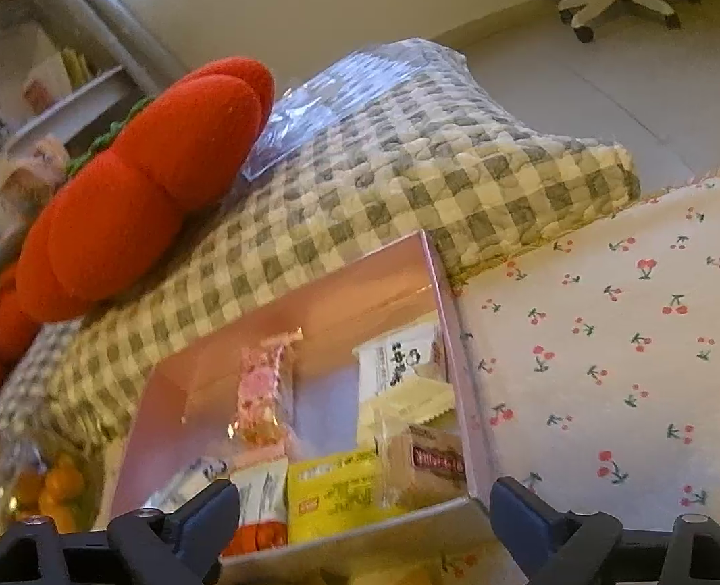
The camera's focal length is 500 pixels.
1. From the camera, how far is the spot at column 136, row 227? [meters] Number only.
0.394
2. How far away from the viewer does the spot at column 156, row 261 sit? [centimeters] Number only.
44.1
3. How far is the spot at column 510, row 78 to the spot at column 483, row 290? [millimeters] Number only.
1397
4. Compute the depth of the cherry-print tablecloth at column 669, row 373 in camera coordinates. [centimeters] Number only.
20.9
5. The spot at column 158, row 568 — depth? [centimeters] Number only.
6.7
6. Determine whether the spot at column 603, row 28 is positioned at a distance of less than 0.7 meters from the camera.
no
